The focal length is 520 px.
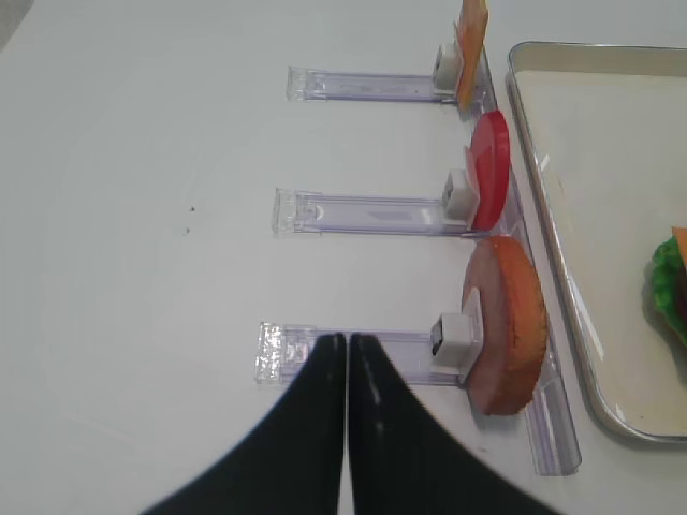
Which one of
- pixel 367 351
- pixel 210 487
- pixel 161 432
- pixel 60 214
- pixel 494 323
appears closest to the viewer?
pixel 210 487

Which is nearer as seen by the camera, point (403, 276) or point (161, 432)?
point (161, 432)

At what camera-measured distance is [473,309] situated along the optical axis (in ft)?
0.966

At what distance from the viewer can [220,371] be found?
0.325m

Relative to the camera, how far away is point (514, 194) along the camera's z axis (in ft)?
1.293

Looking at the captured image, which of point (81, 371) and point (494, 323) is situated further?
point (81, 371)

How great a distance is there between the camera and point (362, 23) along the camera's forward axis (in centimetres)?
55.0

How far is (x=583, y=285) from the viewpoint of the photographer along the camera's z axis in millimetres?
353

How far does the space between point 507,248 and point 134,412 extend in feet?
0.762

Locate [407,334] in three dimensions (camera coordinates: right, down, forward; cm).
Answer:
(4.0, 6.4, 33.6)

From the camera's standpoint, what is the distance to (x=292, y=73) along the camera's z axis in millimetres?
499

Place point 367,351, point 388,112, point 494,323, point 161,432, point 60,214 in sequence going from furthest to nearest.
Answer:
point 388,112, point 60,214, point 161,432, point 494,323, point 367,351

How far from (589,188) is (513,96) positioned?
0.117m

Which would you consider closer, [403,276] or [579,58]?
[403,276]

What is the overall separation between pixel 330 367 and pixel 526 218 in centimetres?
32.3

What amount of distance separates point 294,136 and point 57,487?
0.969ft

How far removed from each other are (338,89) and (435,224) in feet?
0.578

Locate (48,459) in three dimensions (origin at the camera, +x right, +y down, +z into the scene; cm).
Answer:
(-16.6, 12.7, 29.8)

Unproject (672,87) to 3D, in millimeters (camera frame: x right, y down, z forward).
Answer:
(293, -130, 474)

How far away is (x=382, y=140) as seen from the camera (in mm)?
445

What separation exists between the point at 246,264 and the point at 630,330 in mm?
256

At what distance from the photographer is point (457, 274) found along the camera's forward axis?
14.26 inches

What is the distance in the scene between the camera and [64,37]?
53.2 centimetres
